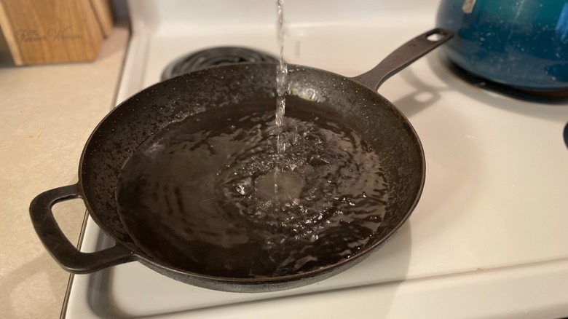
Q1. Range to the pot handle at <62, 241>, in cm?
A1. 49.1 centimetres

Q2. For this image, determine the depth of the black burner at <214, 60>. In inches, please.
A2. 30.7 inches

